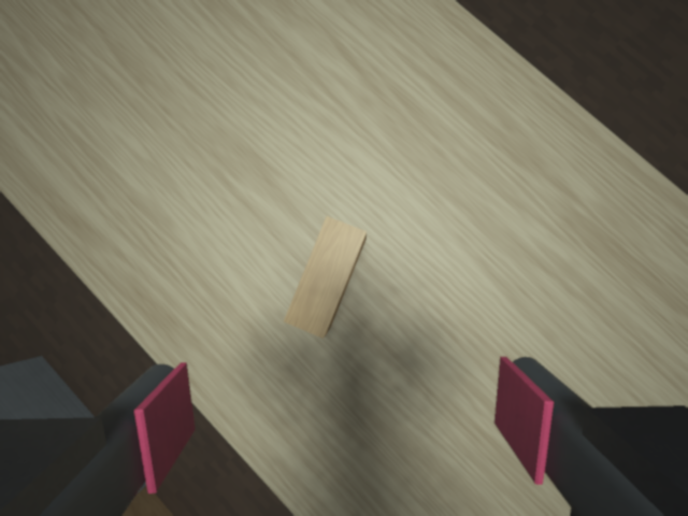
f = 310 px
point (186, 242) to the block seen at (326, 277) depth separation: 77 mm
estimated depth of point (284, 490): 355 mm
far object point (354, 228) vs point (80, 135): point (80, 135)
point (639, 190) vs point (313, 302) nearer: point (313, 302)
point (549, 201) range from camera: 354 mm
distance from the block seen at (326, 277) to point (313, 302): 27 mm
